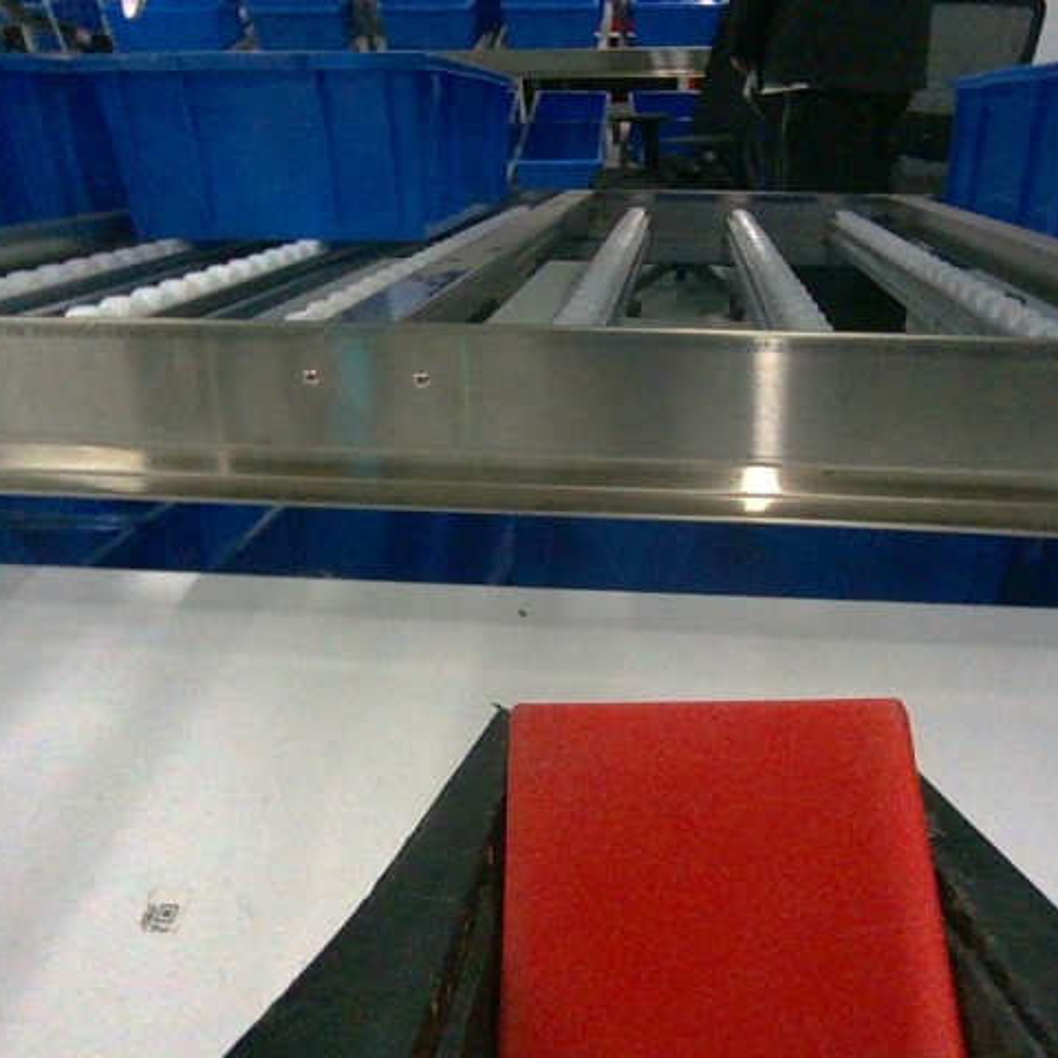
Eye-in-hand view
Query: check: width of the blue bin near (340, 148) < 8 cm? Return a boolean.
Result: False
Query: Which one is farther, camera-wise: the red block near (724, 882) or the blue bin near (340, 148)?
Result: The blue bin.
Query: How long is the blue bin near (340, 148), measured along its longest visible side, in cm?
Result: 48.3 cm.
